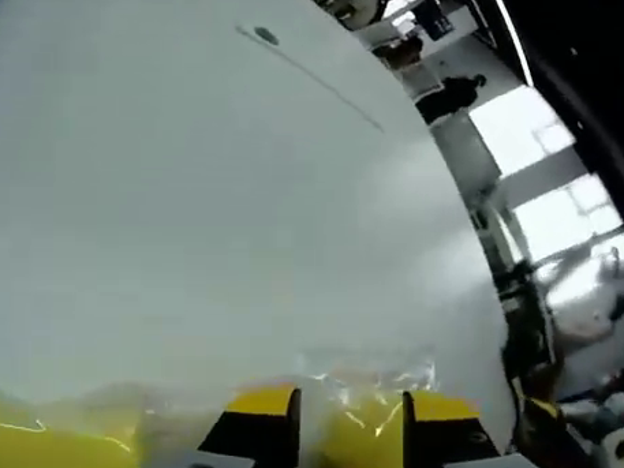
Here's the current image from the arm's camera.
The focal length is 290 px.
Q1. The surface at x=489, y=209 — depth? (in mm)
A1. I'd estimate 1917 mm.

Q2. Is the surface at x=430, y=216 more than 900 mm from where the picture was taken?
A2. No.

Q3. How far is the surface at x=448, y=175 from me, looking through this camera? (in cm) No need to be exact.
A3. Somewhere near 74 cm.

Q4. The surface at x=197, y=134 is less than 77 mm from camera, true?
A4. No.

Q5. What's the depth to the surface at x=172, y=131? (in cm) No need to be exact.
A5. 15 cm.

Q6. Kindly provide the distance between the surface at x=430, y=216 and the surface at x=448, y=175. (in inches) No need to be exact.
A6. My estimate is 16 in.

